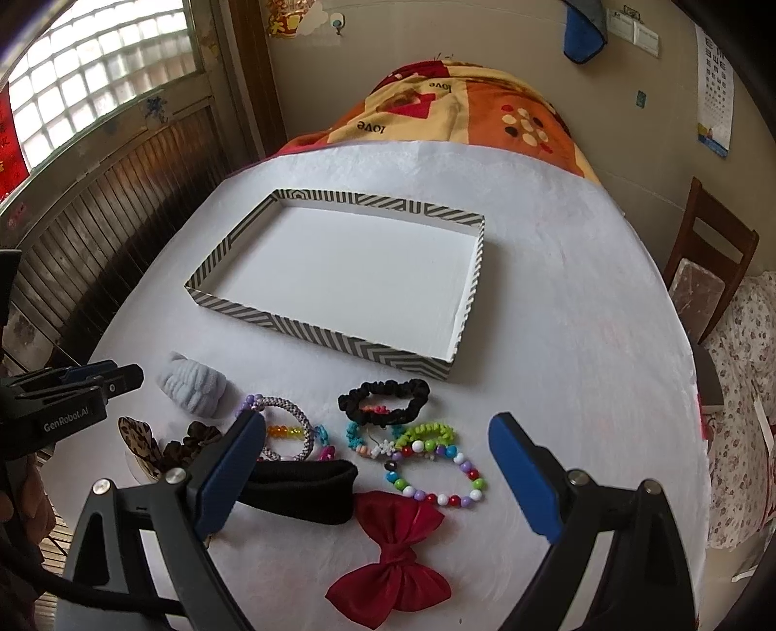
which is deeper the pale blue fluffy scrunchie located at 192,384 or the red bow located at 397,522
The pale blue fluffy scrunchie.
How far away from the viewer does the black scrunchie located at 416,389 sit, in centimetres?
23.5 centimetres.
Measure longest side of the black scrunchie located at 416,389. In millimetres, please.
72 millimetres.
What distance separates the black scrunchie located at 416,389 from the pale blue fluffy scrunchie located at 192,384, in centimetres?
20.1 centimetres.
